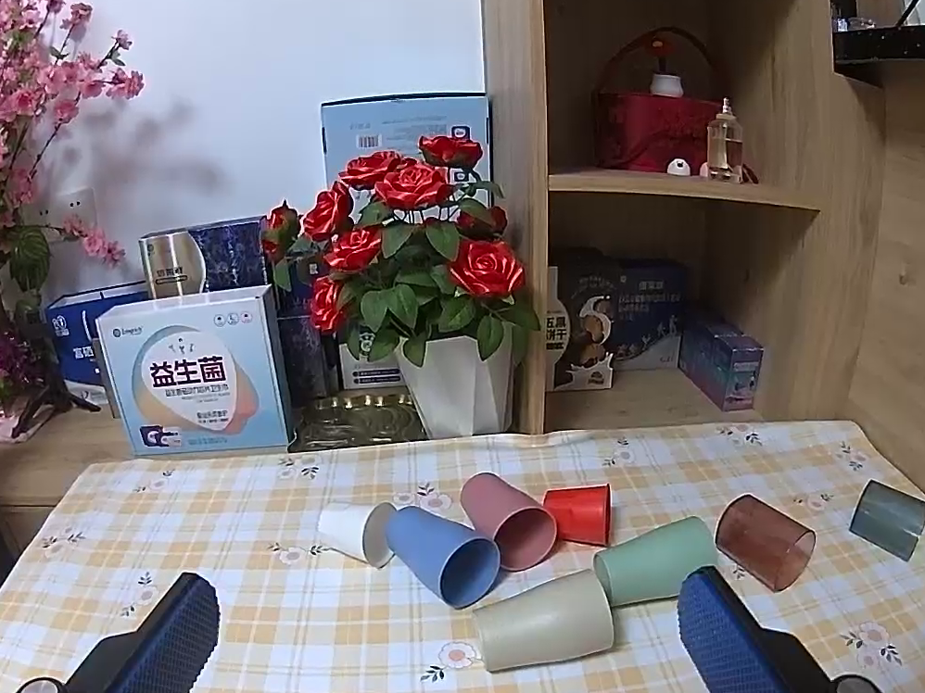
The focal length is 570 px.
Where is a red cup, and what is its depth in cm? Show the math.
Pixel: (579, 511)
Opposite edges: (552, 515), (610, 515)
Size in pixels = 610 - 552 = 58 px
Real size ≈ 5.9 cm
Depth = focal length · real size / size in pixels = 570 · 5.9 / 58 = 58.0 cm
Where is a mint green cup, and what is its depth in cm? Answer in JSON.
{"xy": [652, 565], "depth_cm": 47.7}
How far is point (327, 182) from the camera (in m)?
0.884
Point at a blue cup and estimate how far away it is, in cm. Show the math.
Pixel: (456, 561)
Opposite edges: (398, 509), (488, 589)
Size in pixels = √((488 - 398)² + (589 - 509)²) = 120 px
Real size ≈ 11.8 cm
Depth = focal length · real size / size in pixels = 570 · 11.8 / 120 = 56.0 cm
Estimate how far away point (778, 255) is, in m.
0.770
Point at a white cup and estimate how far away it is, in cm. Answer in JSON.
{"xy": [353, 532], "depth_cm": 54.4}
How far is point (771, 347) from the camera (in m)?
0.822
